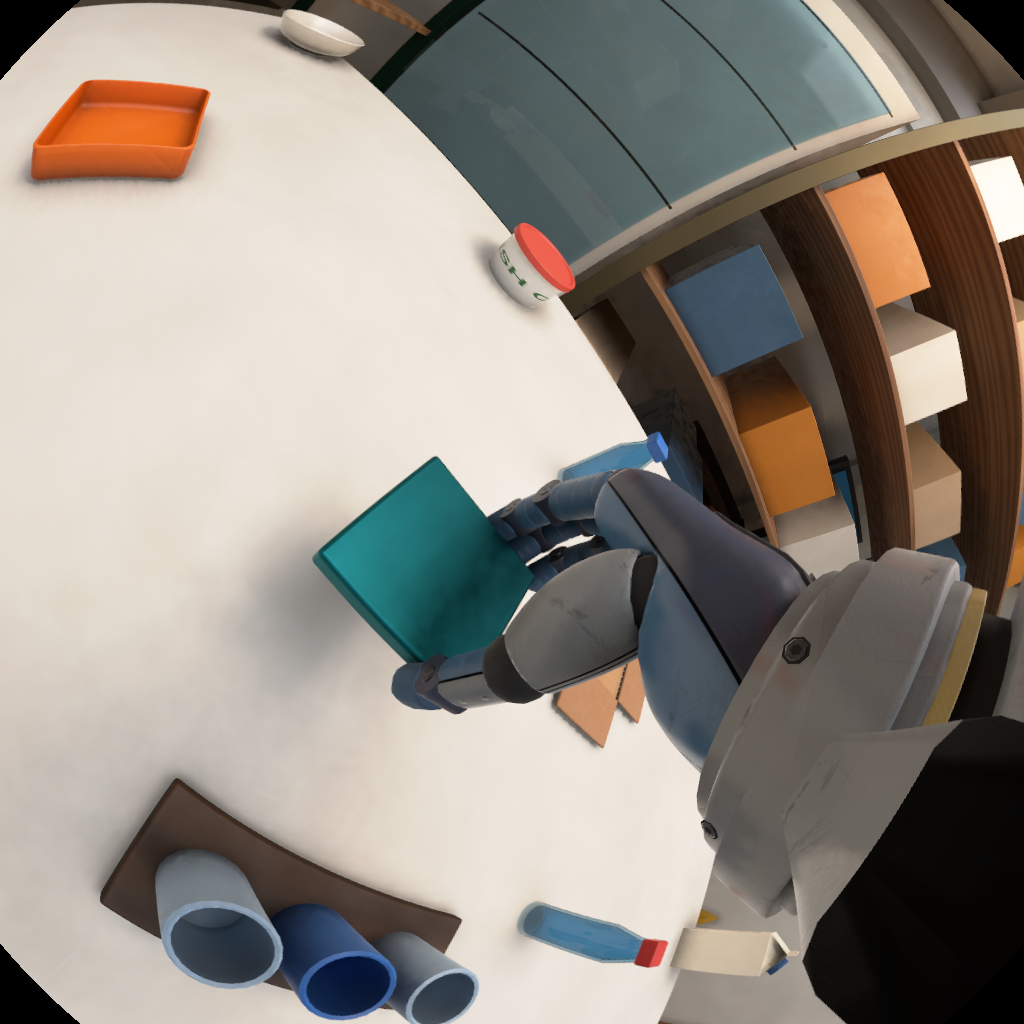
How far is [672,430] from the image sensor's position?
1240mm

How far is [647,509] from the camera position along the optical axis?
0.093 m

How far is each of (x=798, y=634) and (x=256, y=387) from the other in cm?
24.1

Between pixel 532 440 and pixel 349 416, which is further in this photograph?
pixel 532 440

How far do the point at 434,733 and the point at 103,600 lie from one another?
18.3 cm

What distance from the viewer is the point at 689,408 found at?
1848 millimetres

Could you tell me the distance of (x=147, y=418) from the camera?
5.21 inches

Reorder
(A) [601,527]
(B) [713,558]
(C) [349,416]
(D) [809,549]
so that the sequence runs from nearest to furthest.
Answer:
(B) [713,558] → (A) [601,527] → (C) [349,416] → (D) [809,549]

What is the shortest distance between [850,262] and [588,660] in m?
1.091

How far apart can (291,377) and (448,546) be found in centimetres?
14.7

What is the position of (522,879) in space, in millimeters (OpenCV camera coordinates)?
(7, 258, 200)

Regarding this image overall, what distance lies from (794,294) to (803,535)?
1086 mm

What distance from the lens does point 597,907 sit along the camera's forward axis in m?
0.235

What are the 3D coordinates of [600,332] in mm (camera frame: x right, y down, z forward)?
(280, -567, 1170)

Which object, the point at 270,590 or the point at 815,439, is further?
the point at 815,439

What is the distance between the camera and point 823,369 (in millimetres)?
1423

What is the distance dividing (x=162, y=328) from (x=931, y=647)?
0.284 m

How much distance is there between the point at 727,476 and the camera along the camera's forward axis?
1.970 meters

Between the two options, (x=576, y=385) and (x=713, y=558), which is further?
(x=576, y=385)

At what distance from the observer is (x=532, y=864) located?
212 mm

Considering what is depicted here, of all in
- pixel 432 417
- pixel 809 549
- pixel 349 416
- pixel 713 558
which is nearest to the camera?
pixel 713 558

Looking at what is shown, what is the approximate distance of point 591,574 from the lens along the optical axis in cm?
8.1

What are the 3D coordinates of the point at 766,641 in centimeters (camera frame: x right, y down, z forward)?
(3.7, 1.9, 4.8)
